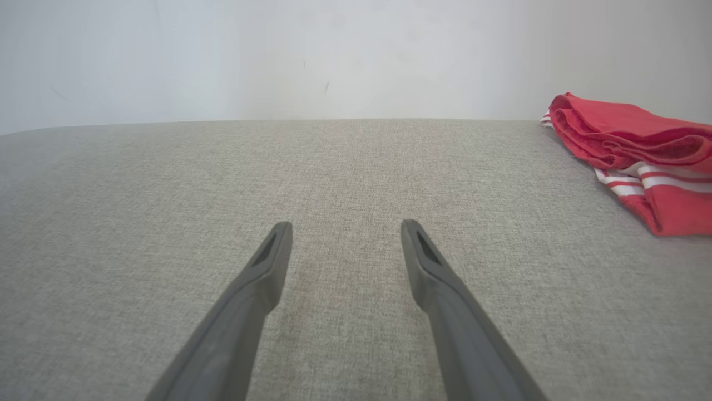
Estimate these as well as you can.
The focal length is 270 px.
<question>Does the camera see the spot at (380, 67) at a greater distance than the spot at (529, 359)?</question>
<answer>Yes</answer>
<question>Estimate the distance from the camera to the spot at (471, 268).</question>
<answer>13cm</answer>
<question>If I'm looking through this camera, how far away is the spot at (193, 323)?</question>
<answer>12cm</answer>
